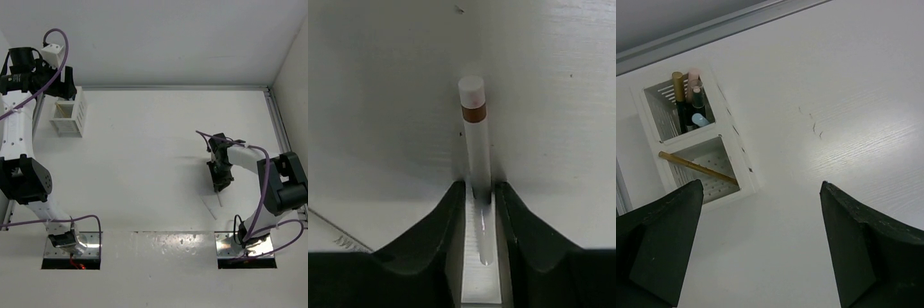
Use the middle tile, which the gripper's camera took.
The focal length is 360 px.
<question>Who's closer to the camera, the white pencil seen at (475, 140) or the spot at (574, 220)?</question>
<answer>The white pencil seen at (475, 140).</answer>
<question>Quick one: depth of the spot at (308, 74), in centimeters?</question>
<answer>10.3 cm.</answer>
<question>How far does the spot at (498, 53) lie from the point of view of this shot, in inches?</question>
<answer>3.7 in.</answer>
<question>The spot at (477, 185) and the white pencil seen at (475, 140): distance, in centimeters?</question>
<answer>2.9 cm.</answer>
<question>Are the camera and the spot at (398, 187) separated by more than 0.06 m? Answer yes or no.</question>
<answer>Yes.</answer>
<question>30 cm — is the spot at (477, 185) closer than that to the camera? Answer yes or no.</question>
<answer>Yes.</answer>
